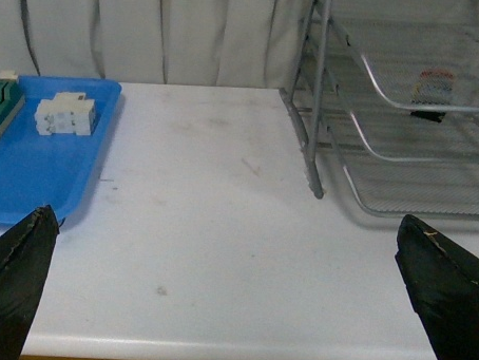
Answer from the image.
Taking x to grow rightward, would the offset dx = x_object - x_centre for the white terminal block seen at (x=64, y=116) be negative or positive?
Negative
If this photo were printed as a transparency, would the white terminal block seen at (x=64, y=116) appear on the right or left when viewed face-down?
Right
